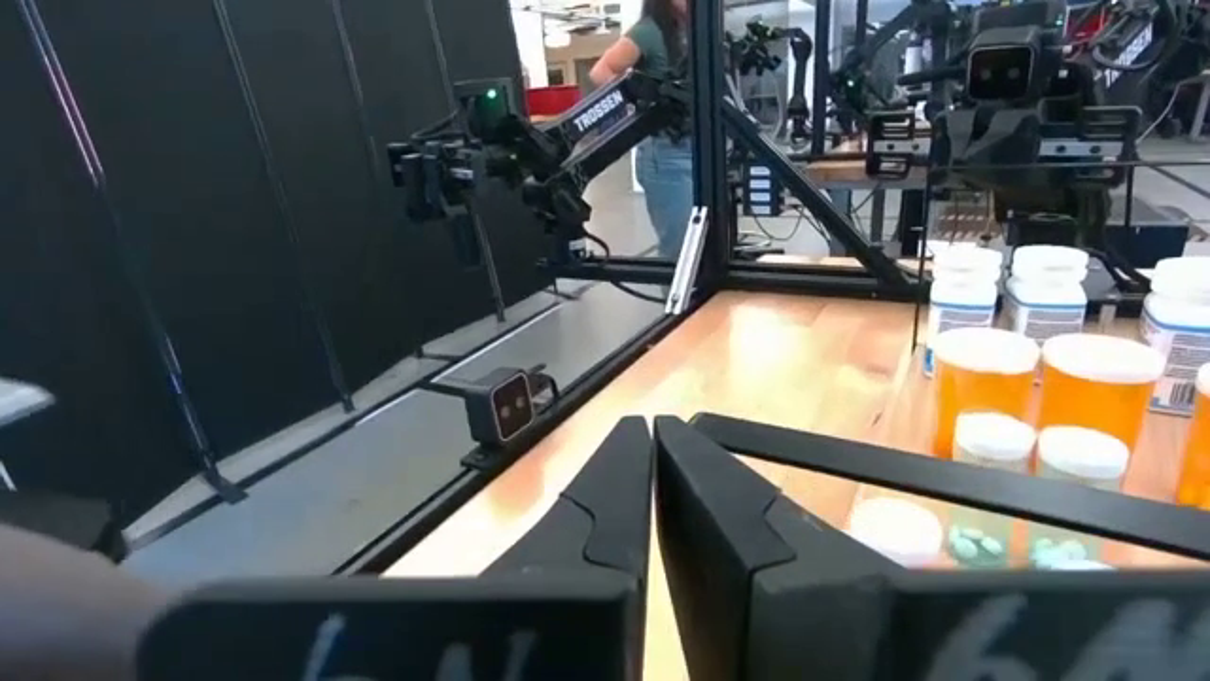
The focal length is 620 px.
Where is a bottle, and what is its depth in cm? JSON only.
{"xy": [1178, 301], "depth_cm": 34.5}
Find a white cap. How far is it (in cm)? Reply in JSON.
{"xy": [1099, 358], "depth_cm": 28.9}
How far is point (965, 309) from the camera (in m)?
0.401
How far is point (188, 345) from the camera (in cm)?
204.9
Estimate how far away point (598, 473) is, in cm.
7.9
